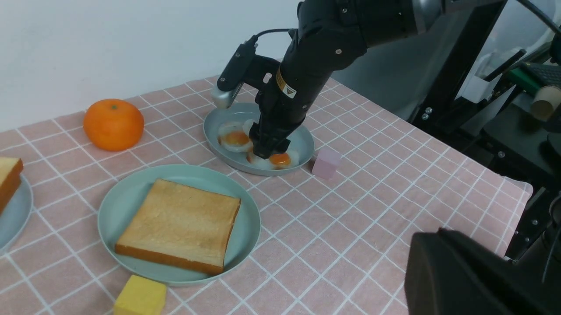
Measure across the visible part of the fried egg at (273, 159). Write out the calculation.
True size: about 8.9 cm
Edges: (247, 160), (299, 159)
Size in the image = sqrt((299 - 247)^2 + (160 - 159)^2) = 52 px
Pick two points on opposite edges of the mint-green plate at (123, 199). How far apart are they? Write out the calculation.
True size: about 19.2 cm
Edges: (97, 225), (260, 225)
Size in the image = 260 - 97 = 163 px
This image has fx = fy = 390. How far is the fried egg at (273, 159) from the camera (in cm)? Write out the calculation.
Distance = focal length * true size / size in the image = 390 * 8.9 / 52 = 66.8 cm
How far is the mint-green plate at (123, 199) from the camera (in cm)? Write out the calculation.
Distance = focal length * true size / size in the image = 390 * 19.2 / 163 = 45.9 cm
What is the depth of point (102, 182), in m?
0.525
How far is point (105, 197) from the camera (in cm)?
48.3
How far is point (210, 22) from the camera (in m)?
0.711
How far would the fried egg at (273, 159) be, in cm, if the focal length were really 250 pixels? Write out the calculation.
Distance = focal length * true size / size in the image = 250 * 8.9 / 52 = 42.8 cm
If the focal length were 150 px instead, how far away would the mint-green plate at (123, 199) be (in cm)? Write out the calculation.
Distance = focal length * true size / size in the image = 150 * 19.2 / 163 = 17.7 cm
